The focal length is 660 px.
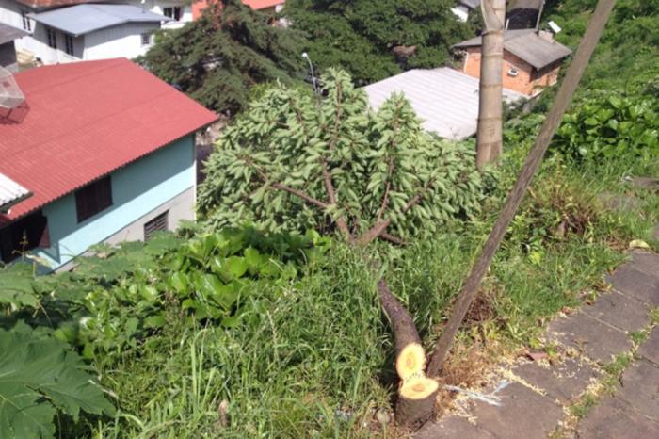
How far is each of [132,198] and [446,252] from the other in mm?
11585

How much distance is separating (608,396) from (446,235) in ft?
4.84

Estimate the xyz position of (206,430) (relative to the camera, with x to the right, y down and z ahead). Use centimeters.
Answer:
(-52, 89, 279)

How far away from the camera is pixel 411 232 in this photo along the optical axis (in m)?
4.69

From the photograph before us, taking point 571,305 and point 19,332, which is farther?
point 571,305

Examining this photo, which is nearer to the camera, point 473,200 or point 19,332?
point 19,332

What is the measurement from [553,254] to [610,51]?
1897cm

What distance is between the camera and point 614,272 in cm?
484

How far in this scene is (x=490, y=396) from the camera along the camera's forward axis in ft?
11.5

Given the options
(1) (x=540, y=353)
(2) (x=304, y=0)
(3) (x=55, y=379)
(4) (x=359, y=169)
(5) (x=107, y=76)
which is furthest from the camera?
(2) (x=304, y=0)

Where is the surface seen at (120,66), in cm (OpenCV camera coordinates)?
(-539, -395, 1712)

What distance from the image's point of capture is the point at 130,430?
111 inches

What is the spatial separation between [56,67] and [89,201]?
5742 mm

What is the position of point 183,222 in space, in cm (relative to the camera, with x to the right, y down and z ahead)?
(-102, 2, 462)

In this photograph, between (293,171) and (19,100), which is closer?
(293,171)

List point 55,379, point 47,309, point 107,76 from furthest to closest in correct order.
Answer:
point 107,76, point 47,309, point 55,379

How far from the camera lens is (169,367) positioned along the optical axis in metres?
3.08

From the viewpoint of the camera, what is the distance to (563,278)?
14.6 feet

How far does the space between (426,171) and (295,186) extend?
0.95 metres

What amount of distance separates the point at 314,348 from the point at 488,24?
3844 mm

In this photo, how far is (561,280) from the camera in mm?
4418

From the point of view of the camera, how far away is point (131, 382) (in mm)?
2994

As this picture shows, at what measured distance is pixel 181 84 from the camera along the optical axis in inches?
878
